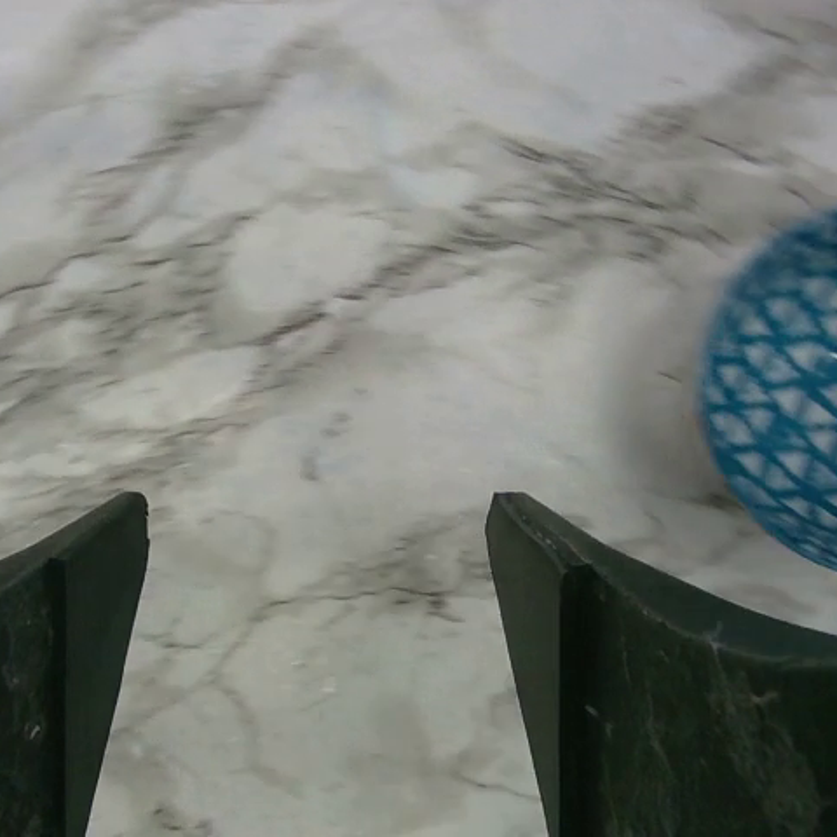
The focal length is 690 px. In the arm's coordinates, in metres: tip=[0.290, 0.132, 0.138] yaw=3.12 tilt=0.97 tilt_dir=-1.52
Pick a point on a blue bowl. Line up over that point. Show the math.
Blue bowl: at (802, 387)
Spot straight below the gripper: (360, 493)
Offset right in the image ≈ 0.134 m
Offset up in the image ≈ 0.031 m
Image right, in the arm's axes = (cos(yaw), sin(yaw)) = (cos(3.12), sin(3.12)) = (-1.000, 0.022)
Image up, in the arm's axes = (-sin(yaw), cos(yaw)) = (-0.022, -1.000)
Move = offset right × image right + offset up × image up = 0.134 × (-1.000, 0.022) + 0.031 × (-0.022, -1.000) = (-0.135, -0.028) m
Target = tip + move = (0.290, 0.132) + (-0.135, -0.028) = (0.155, 0.104) m
Length of the move = √((-0.135)² + (-0.028)²) = 0.138 m
Already lined up (within 0.02 m)? 0.138 ≥ 0.02, so no
